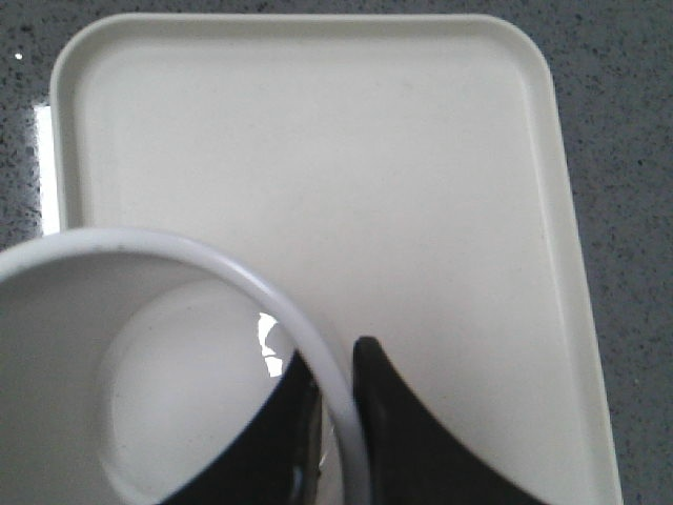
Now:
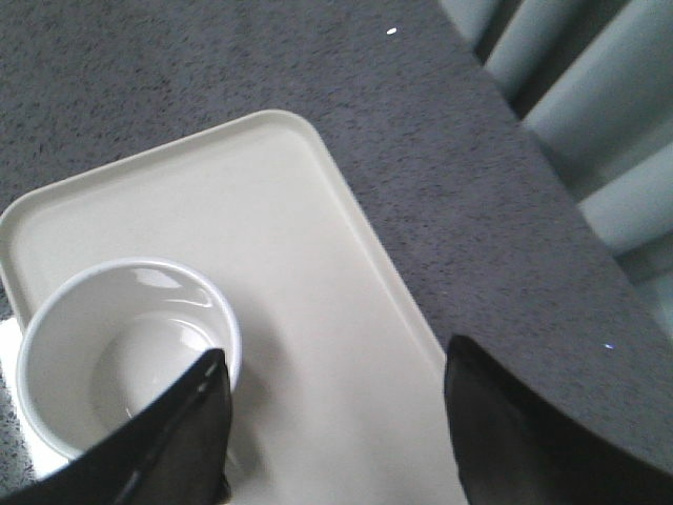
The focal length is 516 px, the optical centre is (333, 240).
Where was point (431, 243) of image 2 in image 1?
[641, 300]
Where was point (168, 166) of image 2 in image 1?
[330, 50]
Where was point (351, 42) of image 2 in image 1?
out of view
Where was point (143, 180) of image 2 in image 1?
[289, 57]
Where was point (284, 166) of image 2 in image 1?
[486, 112]
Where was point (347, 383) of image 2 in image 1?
hidden
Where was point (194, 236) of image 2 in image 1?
[332, 168]
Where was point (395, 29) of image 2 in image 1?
out of view
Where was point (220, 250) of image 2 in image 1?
[360, 204]
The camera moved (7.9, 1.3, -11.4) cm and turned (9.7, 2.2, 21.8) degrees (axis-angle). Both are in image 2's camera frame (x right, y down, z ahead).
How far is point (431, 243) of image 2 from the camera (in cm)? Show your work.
Same point in image 1: (641, 300)
Lens distortion: small
With the camera's turn undone = (641, 300) rotated by (-9.7, -2.2, -21.8) degrees = (636, 270)
Shift in x = 636 − 431 = 205 px
Pixels from centre = 636 − 333 = 303 px
Depth = (focal length × move right − pixels from centre × move ahead) ÷ shift = (516 × 7.9 − 303 × (-11.4)) ÷ 205 = (4076.4 − (-3454.2)) ÷ 205 = 7530.6 ÷ 205 = 36.7 cm
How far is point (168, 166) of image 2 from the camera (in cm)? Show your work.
Same point in image 1: (330, 50)
Lens distortion: small
With the camera's turn undone = (330, 50) rotated by (-9.7, -2.2, -21.8) degrees = (260, 159)
Shift in x = 260 − 168 = 92 px
Pixels from centre = 260 − 333 = -73 px
Depth = (focal length × move right − pixels from centre × move ahead) ÷ shift = (516 × 7.9 − (-73) × (-11.4)) ÷ 92 = (4076.4 − 832.2) ÷ 92 = 3244.2 ÷ 92 = 35.3 cm
